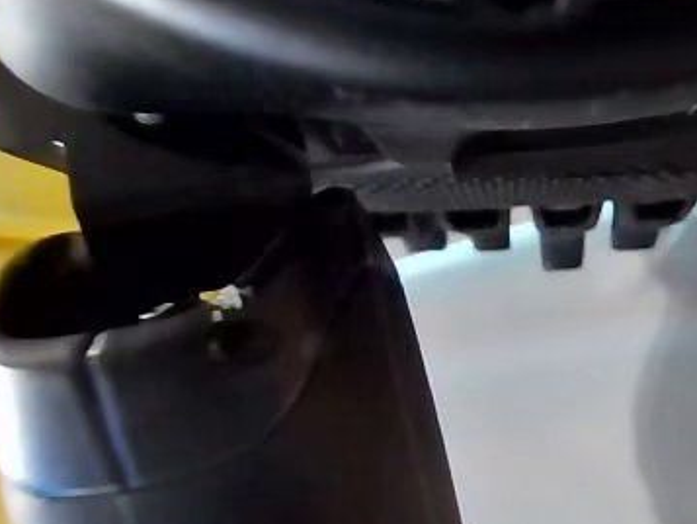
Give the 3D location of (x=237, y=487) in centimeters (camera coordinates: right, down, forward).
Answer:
(-1.2, 2.5, 6.6)

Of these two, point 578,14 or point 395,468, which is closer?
point 578,14

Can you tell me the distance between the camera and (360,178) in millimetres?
82

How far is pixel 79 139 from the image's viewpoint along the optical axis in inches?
3.09

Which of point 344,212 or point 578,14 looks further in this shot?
point 344,212

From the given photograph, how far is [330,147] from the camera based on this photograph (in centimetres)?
7.4

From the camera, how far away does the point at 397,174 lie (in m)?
0.08

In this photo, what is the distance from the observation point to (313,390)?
0.218 feet

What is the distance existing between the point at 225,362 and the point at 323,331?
1.1 cm

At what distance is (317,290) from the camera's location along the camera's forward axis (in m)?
0.07

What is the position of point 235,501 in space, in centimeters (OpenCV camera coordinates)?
(-1.2, 2.6, 6.7)

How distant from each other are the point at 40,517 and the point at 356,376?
35 millimetres

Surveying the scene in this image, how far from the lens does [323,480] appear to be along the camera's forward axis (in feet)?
0.23

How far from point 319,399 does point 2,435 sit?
31 millimetres

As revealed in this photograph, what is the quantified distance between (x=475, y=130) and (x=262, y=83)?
2.1 cm

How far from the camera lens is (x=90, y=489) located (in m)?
0.07

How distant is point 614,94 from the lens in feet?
0.17

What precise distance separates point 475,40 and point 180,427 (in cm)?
4.9

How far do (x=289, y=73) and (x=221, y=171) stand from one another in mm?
21

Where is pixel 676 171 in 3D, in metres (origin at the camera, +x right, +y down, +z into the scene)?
(0.040, -0.011, 0.067)
